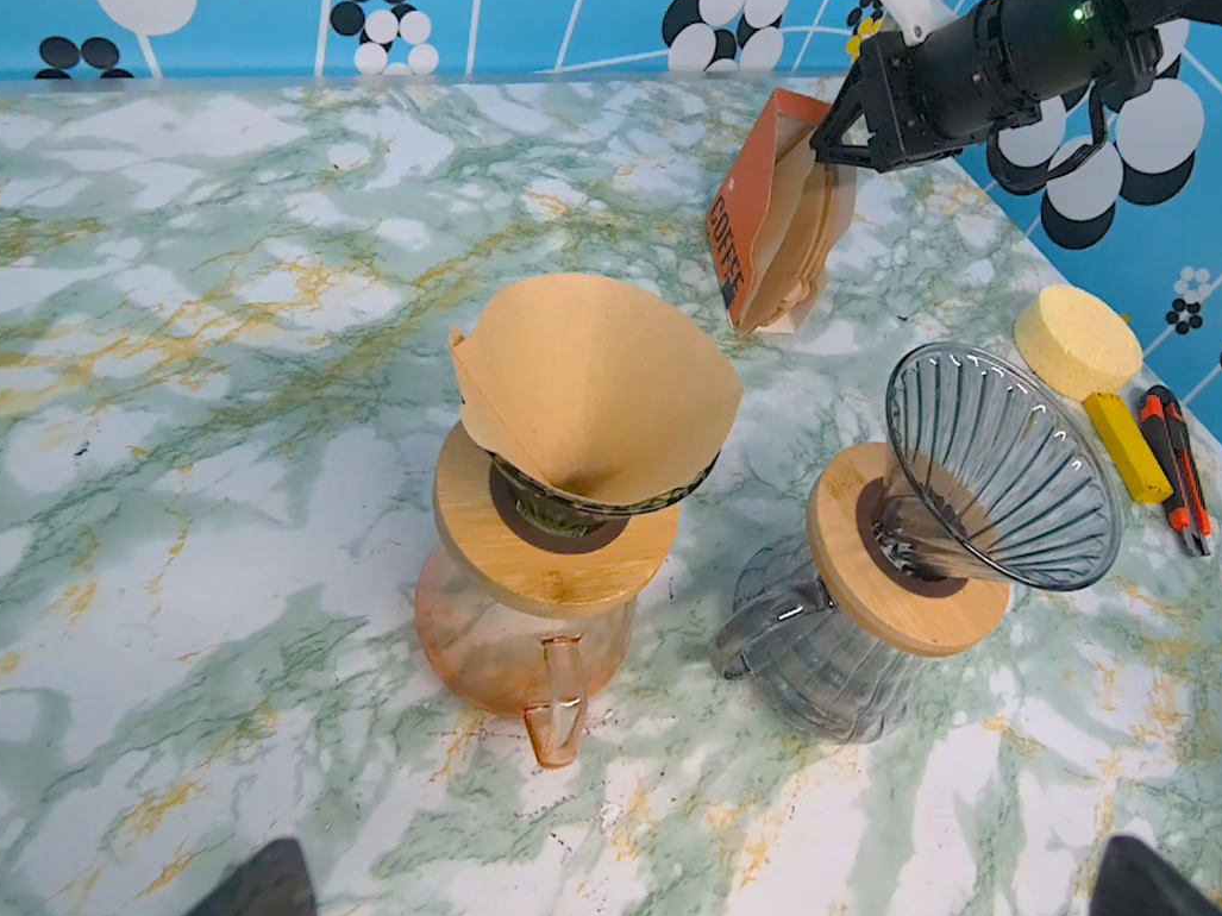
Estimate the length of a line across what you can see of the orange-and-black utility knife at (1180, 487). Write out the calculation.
Real size ≈ 14.1 cm
Opposite edges: (1153, 386), (1198, 553)
Apparent size = √((1198 − 1153)² + (553 − 386)²) = 173 px
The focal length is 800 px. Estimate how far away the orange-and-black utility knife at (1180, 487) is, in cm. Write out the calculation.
Distance from the camera = focal length × real size ÷ apparent size = 800 × 14.1 ÷ 173 = 65.2 cm
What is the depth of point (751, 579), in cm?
42.3
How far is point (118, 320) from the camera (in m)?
0.415
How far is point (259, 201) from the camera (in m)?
0.493
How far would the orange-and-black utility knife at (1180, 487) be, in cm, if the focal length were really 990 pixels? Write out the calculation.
Distance from the camera = focal length × real size ÷ apparent size = 990 × 14.1 ÷ 173 = 80.7 cm
